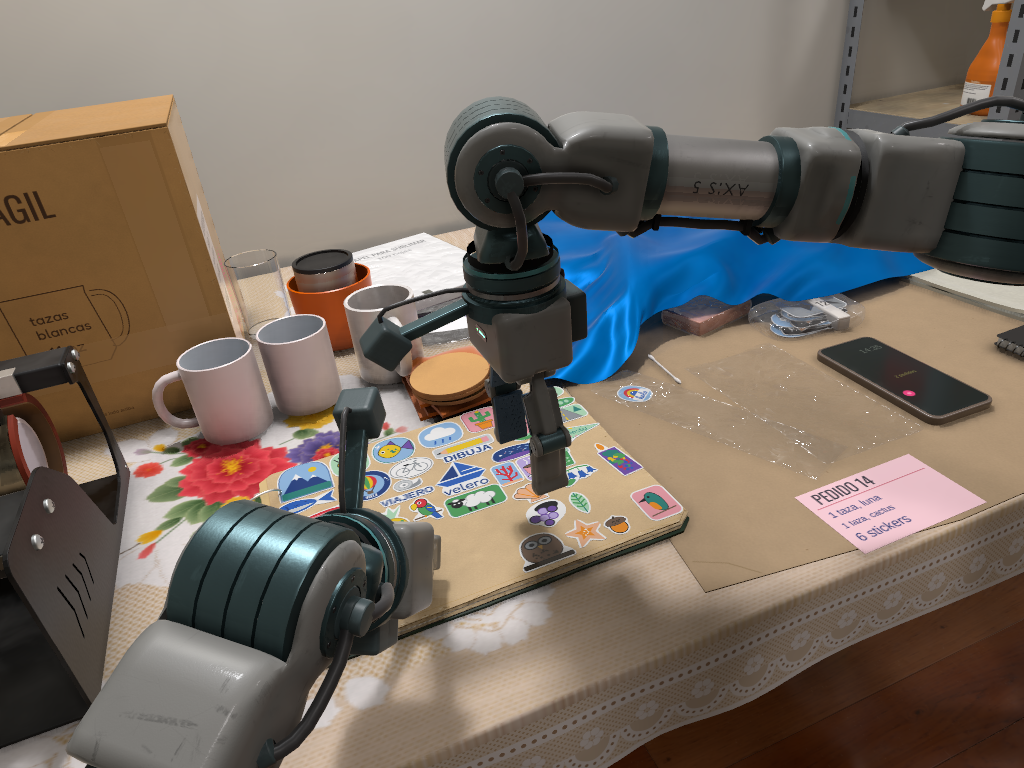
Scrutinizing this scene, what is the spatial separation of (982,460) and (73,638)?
730 millimetres

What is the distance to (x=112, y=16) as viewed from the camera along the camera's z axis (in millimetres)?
1027

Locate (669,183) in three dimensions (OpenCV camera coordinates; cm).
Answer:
(9.4, -11.9, 41.6)

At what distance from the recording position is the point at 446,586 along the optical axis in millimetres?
536

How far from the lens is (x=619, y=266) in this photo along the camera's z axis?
90.1 centimetres

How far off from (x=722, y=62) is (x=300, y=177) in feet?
2.88

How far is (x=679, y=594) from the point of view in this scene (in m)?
0.52

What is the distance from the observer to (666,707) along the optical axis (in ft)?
1.65

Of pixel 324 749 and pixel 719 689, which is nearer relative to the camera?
pixel 324 749

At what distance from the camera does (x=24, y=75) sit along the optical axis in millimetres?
1019

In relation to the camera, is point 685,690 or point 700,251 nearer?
point 685,690

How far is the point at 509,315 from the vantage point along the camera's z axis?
436 mm

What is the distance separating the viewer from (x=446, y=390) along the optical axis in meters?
0.74

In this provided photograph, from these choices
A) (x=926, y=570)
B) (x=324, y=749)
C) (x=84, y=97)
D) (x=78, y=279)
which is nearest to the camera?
(x=324, y=749)

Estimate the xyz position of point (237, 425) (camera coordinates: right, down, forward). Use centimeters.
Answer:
(-29.2, 4.4, 74.4)

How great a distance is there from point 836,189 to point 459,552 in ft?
1.24

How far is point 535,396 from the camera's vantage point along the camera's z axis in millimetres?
472

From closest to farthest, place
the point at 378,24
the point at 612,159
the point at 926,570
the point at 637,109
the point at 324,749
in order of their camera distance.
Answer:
the point at 612,159
the point at 324,749
the point at 926,570
the point at 378,24
the point at 637,109

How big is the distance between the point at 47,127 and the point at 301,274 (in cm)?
30.1

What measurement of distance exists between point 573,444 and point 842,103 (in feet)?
4.29

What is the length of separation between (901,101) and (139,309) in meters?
1.60

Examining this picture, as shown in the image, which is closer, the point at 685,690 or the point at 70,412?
the point at 685,690

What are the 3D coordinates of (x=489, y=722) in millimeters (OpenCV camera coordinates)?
(-14, 214, 442)
